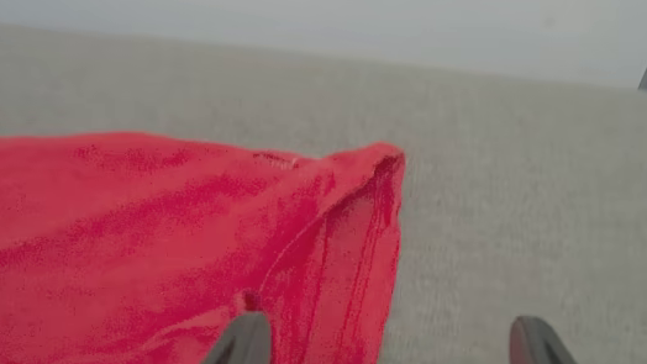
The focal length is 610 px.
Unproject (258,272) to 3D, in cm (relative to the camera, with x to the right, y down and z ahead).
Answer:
(-2.6, 3.8, 25.5)

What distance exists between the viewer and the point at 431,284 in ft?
0.860

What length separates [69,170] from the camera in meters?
0.306

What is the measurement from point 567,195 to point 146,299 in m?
0.209

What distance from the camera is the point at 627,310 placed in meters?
0.253

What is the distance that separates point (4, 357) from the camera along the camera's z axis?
0.774 ft

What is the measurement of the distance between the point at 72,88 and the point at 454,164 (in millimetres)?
227

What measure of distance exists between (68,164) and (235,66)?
0.129m

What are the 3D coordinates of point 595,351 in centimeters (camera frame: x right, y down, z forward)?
(11.2, 7.0, 23.8)

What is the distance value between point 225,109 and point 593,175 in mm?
208

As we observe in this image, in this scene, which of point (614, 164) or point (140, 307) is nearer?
point (140, 307)

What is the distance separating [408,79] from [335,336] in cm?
20.4

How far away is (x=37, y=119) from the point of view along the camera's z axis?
0.351 meters

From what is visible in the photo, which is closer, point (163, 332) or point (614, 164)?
point (163, 332)

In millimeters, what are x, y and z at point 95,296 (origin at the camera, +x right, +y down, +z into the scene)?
(-92, 47, 255)

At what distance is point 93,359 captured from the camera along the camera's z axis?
225 millimetres

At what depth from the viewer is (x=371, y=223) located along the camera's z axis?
0.903ft

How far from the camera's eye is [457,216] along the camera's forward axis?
29.2 cm

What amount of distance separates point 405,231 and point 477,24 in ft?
1.085

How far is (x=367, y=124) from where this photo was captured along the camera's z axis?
1.148ft
